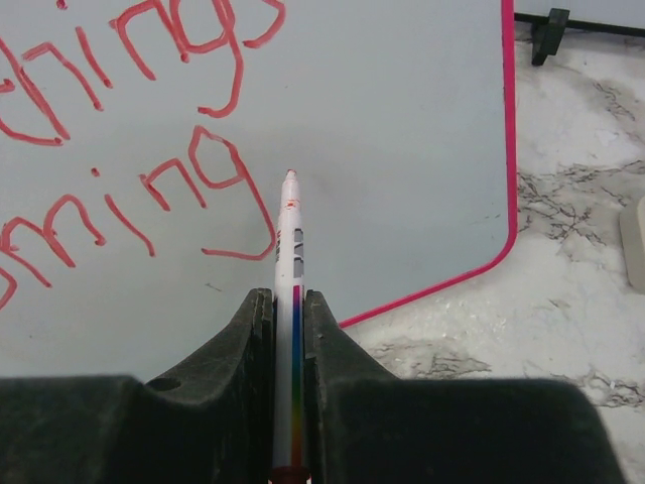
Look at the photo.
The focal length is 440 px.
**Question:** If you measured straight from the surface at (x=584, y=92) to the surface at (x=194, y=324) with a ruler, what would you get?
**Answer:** roughly 13.3 in

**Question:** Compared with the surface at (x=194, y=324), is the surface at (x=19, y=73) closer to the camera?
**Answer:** yes

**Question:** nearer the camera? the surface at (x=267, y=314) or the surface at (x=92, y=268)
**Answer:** the surface at (x=267, y=314)

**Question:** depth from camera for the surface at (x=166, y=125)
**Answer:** roughly 7.4 in

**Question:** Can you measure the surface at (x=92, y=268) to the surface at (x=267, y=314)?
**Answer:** roughly 5.6 in

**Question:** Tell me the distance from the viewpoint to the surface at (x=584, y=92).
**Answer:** roughly 13.6 in

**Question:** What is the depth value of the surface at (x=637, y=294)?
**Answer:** roughly 12.1 in

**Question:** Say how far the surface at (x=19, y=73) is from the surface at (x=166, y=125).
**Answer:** roughly 2.2 in

